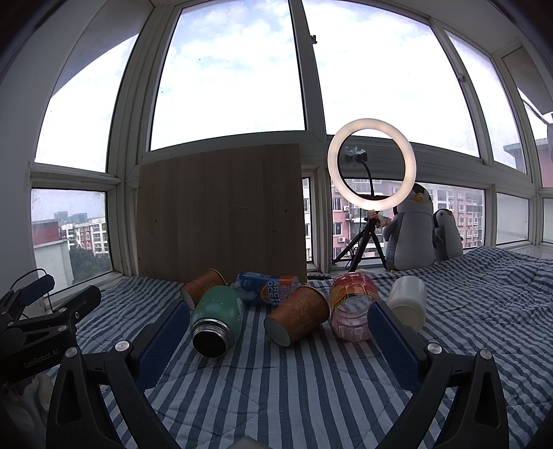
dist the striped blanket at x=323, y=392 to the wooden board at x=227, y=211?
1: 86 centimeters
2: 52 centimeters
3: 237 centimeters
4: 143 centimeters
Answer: 2
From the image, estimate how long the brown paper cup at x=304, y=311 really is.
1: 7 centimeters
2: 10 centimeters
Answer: 2
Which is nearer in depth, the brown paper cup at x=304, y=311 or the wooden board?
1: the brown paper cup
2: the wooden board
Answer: 1
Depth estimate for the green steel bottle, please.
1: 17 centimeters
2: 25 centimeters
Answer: 2
